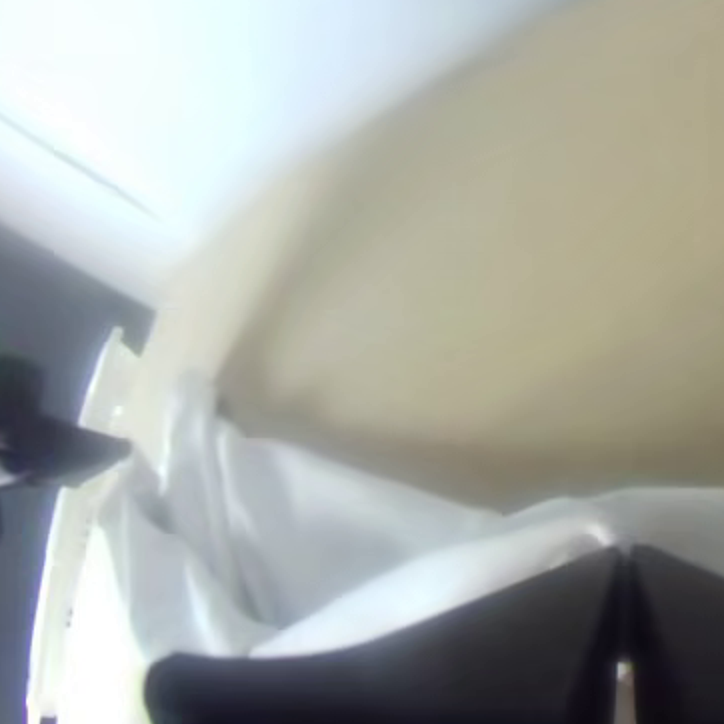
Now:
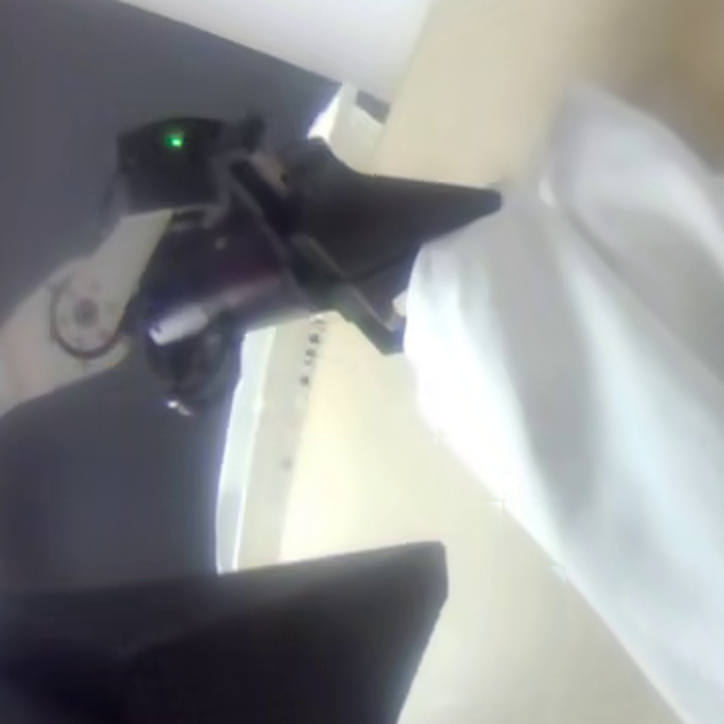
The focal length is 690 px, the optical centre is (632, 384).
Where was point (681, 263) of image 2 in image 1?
[188, 462]
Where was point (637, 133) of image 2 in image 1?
[201, 390]
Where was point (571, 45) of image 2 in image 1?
[212, 322]
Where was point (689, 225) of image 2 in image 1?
[193, 443]
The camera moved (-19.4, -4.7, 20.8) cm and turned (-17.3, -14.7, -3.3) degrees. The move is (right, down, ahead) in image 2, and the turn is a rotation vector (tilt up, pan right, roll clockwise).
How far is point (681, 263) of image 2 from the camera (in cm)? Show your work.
Match in image 1: (188, 462)
Lens distortion: too large to triangulate
Estimated depth ≈ 21.6 cm
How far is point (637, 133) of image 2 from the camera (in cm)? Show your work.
Match in image 1: (201, 390)
Lens distortion: too large to triangulate
Estimated depth ≈ 26.5 cm
